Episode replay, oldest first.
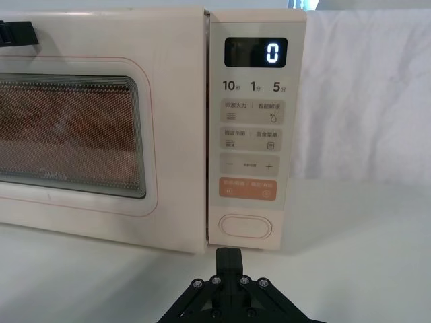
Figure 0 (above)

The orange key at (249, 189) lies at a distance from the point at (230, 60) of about 12.6 cm.
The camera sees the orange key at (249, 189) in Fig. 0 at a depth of 27.4 cm.
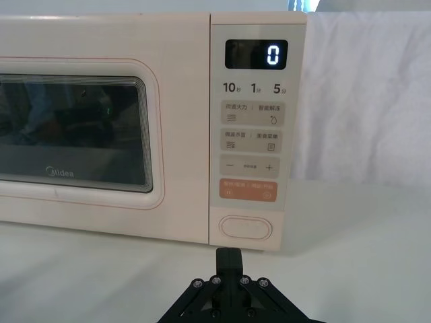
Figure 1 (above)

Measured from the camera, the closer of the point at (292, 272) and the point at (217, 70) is the point at (217, 70).
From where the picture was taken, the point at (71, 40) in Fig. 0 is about 24.1 cm away.
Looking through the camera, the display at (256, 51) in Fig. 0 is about 22.6 cm away.
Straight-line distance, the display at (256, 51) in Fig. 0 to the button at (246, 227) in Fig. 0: 17.9 cm.
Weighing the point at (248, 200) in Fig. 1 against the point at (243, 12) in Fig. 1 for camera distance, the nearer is the point at (243, 12) in Fig. 1.
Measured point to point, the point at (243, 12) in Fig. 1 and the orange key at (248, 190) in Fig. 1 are 16.5 cm apart.
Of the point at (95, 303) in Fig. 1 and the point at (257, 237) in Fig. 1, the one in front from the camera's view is the point at (95, 303) in Fig. 1.
